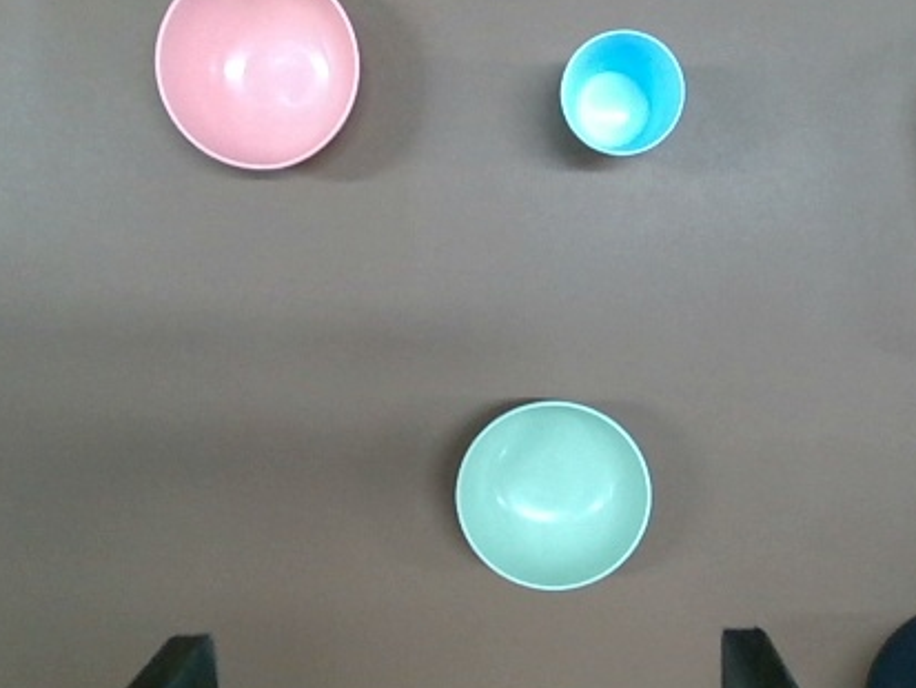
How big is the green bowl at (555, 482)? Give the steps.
Real size ≈ 14.0 cm
Endpoints: (458, 494), (650, 494)
Apparent size = 650 − 458 = 192 px
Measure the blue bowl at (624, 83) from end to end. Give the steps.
Real size ≈ 8.4 cm
Endpoints: (623, 29), (623, 154)
Apparent size = 154 − 29 = 125 px
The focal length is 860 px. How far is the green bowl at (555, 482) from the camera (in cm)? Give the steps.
Distance from the camera = focal length × real size ÷ apparent size = 860 × 14.0 ÷ 192 = 62.7 cm
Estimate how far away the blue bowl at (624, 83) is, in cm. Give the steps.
Distance from the camera = focal length × real size ÷ apparent size = 860 × 8.4 ÷ 125 = 57.8 cm
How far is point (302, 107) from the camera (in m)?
0.61
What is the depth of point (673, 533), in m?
0.65
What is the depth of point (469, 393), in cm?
64.0
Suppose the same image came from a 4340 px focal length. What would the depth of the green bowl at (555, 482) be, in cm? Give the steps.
Distance from the camera = focal length × real size ÷ apparent size = 4340 × 14.0 ÷ 192 = 316.5 cm
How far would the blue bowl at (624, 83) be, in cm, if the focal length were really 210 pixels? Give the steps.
Distance from the camera = focal length × real size ÷ apparent size = 210 × 8.4 ÷ 125 = 14.1 cm
